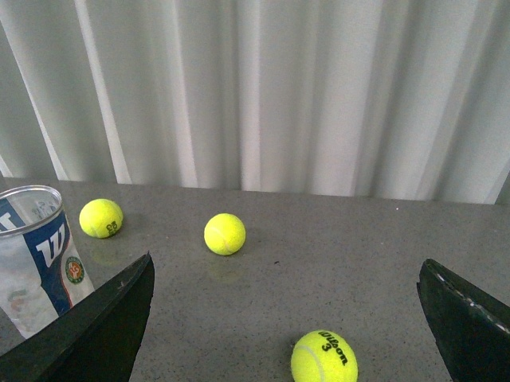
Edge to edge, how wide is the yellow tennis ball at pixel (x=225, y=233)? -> 6.6 centimeters
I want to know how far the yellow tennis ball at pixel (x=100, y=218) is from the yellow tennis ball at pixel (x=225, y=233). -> 22.3 centimeters
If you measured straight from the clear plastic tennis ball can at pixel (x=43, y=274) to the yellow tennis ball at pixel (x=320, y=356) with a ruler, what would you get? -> 26.6 centimeters
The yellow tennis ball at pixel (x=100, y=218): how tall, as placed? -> 6.2 centimeters
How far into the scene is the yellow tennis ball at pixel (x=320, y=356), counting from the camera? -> 31.0 centimeters
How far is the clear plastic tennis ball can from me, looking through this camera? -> 27.2 centimeters
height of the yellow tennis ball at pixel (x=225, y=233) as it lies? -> 6.3 centimeters
